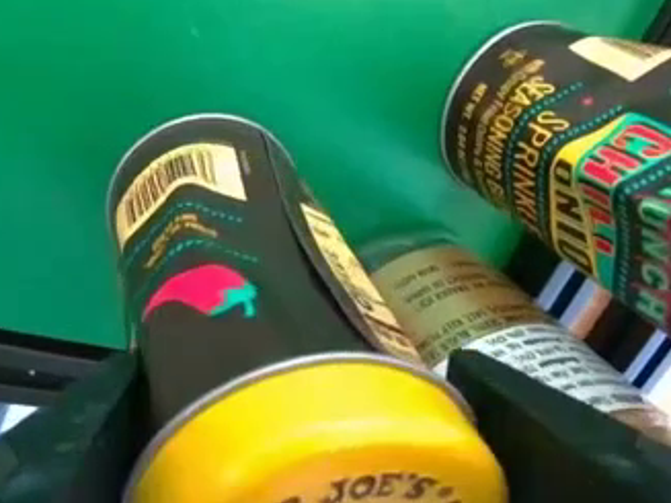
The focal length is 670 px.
how far away is the yellow-lidded jar at (300, 450) from the camera in this shot
(Unit: inches) Roughly is fine. Tell me briefly.
Answer:
It's about 3 in away.
Point (177, 194) is how far from the camera (inches)? Roughly is fine. Tell me briefly.
Answer:
The camera is 5 in from point (177, 194).
Tell me the distance from the camera to point (144, 259). (Unit: inches) Roughly is fine. Tell me briefly.
Answer:
5 in or so.
